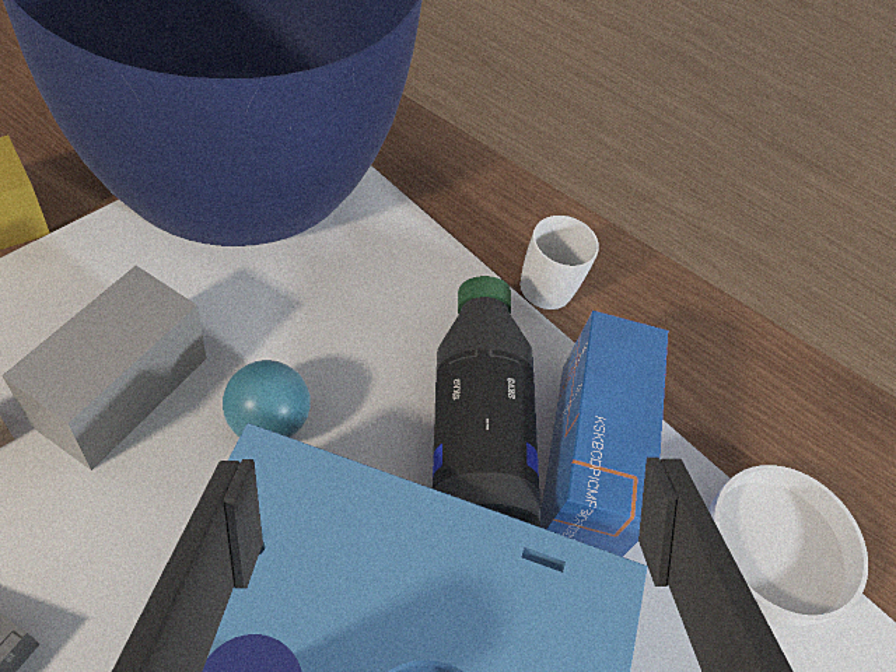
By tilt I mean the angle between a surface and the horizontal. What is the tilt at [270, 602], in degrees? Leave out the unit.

0

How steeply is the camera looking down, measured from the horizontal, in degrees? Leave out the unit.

55

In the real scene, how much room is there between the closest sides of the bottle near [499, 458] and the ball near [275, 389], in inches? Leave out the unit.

2.5

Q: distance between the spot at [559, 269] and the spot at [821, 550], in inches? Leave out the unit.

8.0

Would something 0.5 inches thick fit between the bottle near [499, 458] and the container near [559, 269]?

Yep.

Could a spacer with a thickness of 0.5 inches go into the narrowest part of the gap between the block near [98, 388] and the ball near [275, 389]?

Yep.

